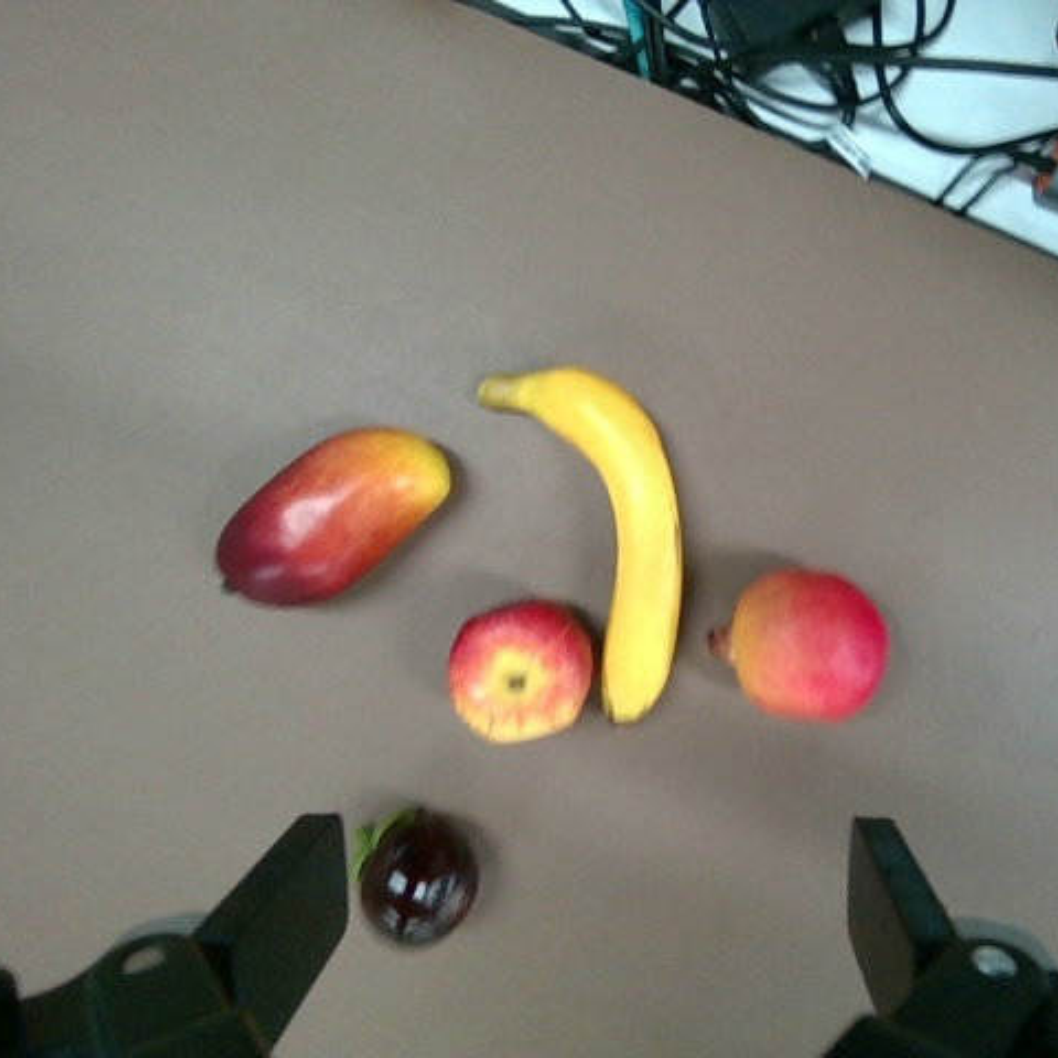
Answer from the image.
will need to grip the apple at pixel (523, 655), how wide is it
6.7 cm

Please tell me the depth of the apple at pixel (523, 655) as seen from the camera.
39.7 cm

